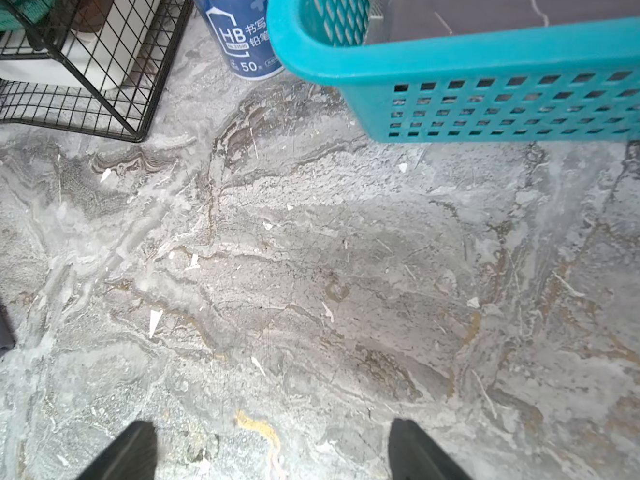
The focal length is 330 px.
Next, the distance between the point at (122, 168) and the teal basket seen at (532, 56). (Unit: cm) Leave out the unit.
28.7

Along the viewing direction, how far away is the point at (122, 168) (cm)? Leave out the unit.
27.0

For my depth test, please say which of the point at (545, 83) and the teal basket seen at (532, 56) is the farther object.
point at (545, 83)

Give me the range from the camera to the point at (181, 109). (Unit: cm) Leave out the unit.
27.4

